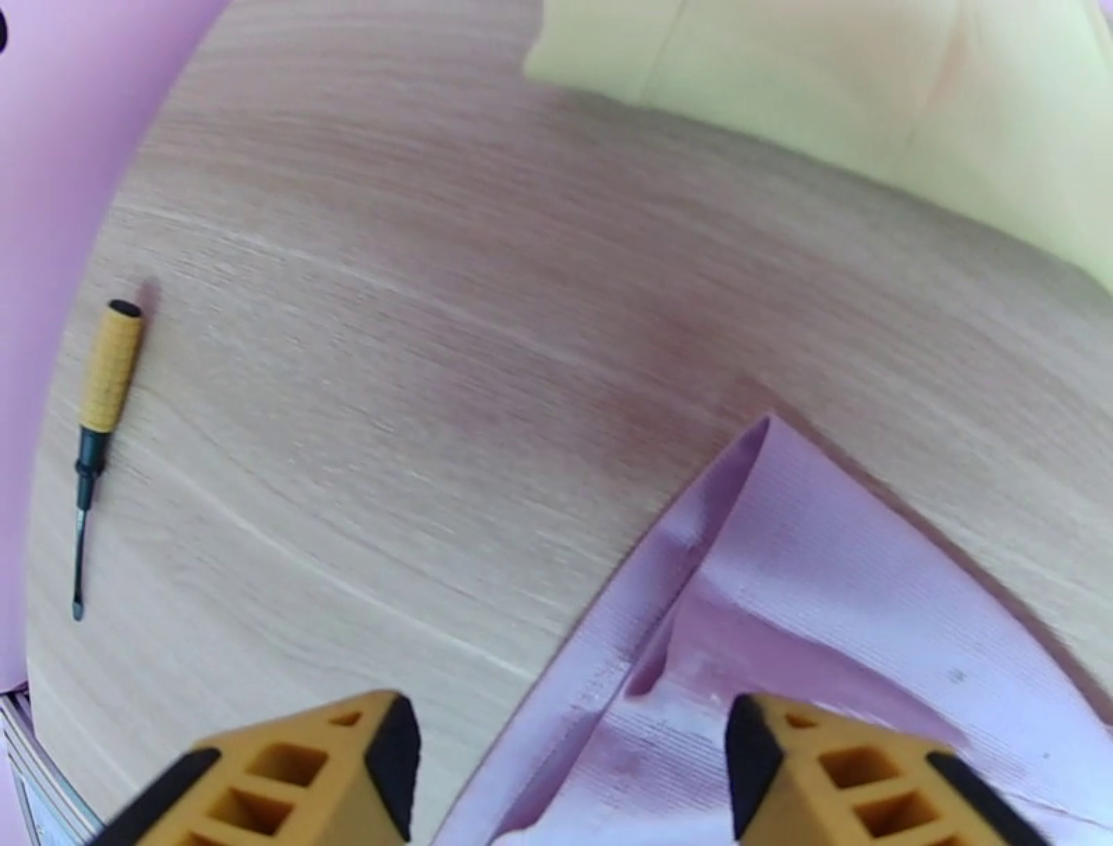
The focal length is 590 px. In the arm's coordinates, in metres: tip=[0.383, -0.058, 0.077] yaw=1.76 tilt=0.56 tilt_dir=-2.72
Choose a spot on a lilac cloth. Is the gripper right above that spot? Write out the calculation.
Lilac cloth: pixel (778, 579)
Spot straight below the gripper: (607, 621)
Gap right in the picture ≈ 0.048 m
Gap up in the picture ≈ 0.012 m
Picture right, in the arm's axes = (cos(yaw), sin(yaw)) = (cos(1.76), sin(1.76)) = (-0.188, 0.982)
Picture up, in the arm's axes = (-sin(yaw), cos(yaw)) = (-0.982, -0.188)
Move = gap right × picture right + gap up × picture up = 0.048 × (-0.188, 0.982) + 0.012 × (-0.982, -0.188) = (-0.021, 0.045) m
New position = tip + move = (0.383, -0.058) + (-0.021, 0.045) = (0.362, -0.013) m
Distance to move = √((-0.021)² + 0.045²) = 0.050 m
Lined up (within 0.02 m)? 0.050 ≥ 0.02, so no
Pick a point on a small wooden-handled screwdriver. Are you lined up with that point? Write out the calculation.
Small wooden-handled screwdriver: pixel (121, 324)
Spot straight below the gripper: (607, 621)
Gap right in the picture ≈ -0.193 m
Gap up in the picture ≈ 0.097 m
Picture right, in the arm's axes = (cos(yaw), sin(yaw)) = (cos(1.76), sin(1.76)) = (-0.188, 0.982)
Picture up, in the arm's axes = (-sin(yaw), cos(yaw)) = (-0.982, -0.188)
Move = gap right × picture right + gap up × picture up = -0.193 × (-0.188, 0.982) + 0.097 × (-0.982, -0.188) = (-0.059, -0.208) m
New position = tip + move = (0.383, -0.058) + (-0.059, -0.208) = (0.324, -0.266) m
Distance to move = √((-0.059)² + (-0.208)²) = 0.216 m
Lined up (within 0.02 m)? 0.216 ≥ 0.02, so no
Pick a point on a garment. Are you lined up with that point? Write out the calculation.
Garment: pixel (964, 103)
Spot straight below the gripper: (607, 621)
Gap right in the picture ≈ 0.111 m
Gap up in the picture ≈ 0.149 m
Picture right, in the arm's axes = (cos(yaw), sin(yaw)) = (cos(1.76), sin(1.76)) = (-0.188, 0.982)
Picture up, in the arm's axes = (-sin(yaw), cos(yaw)) = (-0.982, -0.188)
Move = gap right × picture right + gap up × picture up = 0.111 × (-0.188, 0.982) + 0.149 × (-0.982, -0.188) = (-0.167, 0.081) m
New position = tip + move = (0.383, -0.058) + (-0.167, 0.081) = (0.216, 0.023) m
Distance to move = √((-0.167)² + 0.081²) = 0.186 m
Lined up (within 0.02 m)? 0.186 ≥ 0.02, so no
